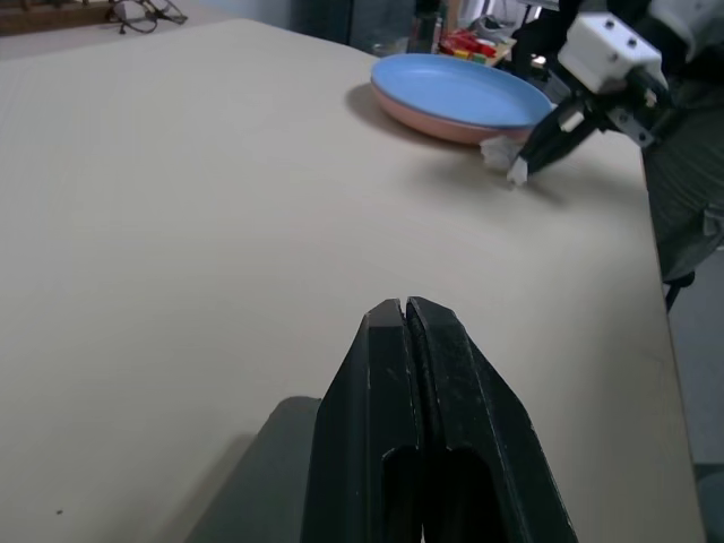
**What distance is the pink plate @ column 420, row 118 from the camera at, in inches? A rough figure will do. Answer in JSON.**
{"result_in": 16}

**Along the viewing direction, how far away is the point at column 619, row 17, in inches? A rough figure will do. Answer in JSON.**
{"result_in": 13}

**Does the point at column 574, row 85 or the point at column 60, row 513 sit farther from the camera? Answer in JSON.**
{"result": "point at column 574, row 85"}

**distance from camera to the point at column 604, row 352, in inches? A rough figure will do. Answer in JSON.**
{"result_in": 9}

